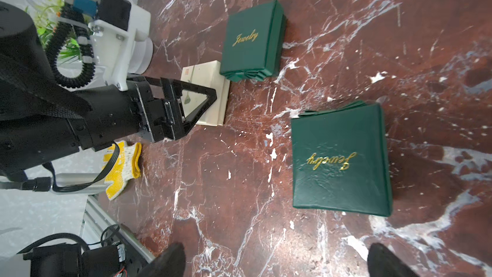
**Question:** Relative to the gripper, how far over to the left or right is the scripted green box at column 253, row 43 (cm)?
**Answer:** left by 3.0 cm

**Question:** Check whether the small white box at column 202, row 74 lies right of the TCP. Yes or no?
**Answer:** no

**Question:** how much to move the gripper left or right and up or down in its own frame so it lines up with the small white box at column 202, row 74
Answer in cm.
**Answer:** left by 11.3 cm / up by 3.3 cm

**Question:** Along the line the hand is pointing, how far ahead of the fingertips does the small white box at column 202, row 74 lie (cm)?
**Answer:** 25.1 cm

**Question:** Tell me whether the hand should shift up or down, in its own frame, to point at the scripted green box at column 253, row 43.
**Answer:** up

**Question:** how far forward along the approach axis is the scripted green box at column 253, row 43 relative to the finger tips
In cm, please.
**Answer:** 21.9 cm

